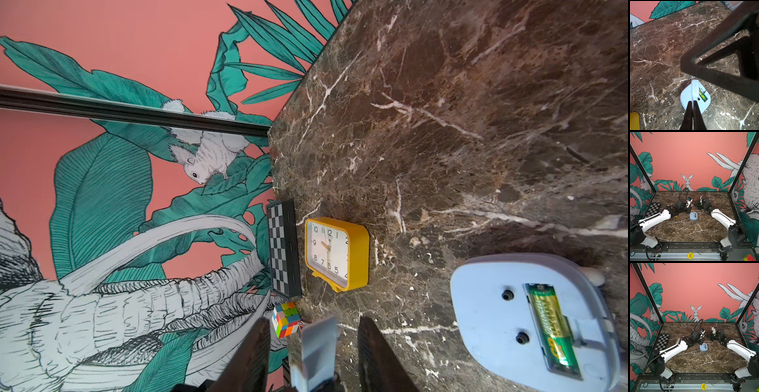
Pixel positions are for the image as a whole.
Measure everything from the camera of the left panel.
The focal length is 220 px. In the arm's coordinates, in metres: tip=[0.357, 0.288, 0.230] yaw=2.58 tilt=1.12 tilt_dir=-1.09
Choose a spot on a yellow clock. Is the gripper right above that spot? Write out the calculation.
Yellow clock: at (336, 252)
Where the gripper would land: (501, 270)
Gap right in the image: about -0.239 m
Gap up in the image: about -0.031 m, ignoring height (the point only appears above the landing spot because of the viewpoint)
Image right, in the arm's axes = (cos(yaw), sin(yaw)) = (cos(2.58), sin(2.58)) = (-0.846, 0.533)
Image up, in the arm's axes = (-sin(yaw), cos(yaw)) = (-0.533, -0.846)
Move = gap right * image right + gap up * image up = -0.239 * (-0.846, 0.533) + (-0.031) * (-0.533, -0.846) = (0.219, -0.101) m
Goal = tip + move = (0.357, 0.288) + (0.219, -0.101) = (0.576, 0.187) m
Distance to move = sqrt(0.219^2 + (-0.101)^2) = 0.241 m
Lined up (within 0.02 m)? 0.241 >= 0.02, so no
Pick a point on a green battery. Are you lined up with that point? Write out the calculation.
Green battery: at (552, 329)
Where the gripper would land: (501, 270)
Gap right in the image: about 0.029 m
Gap up in the image: about -0.033 m
Image right, in the arm's axes = (cos(yaw), sin(yaw)) = (cos(2.58), sin(2.58)) = (-0.846, 0.533)
Image up, in the arm's axes = (-sin(yaw), cos(yaw)) = (-0.533, -0.846)
Move = gap right * image right + gap up * image up = 0.029 * (-0.846, 0.533) + (-0.033) * (-0.533, -0.846) = (-0.007, 0.043) m
Goal = tip + move = (0.357, 0.288) + (-0.007, 0.043) = (0.350, 0.331) m
Distance to move = sqrt((-0.007)^2 + 0.043^2) = 0.044 m
Lined up (within 0.02 m)? 0.044 >= 0.02, so no
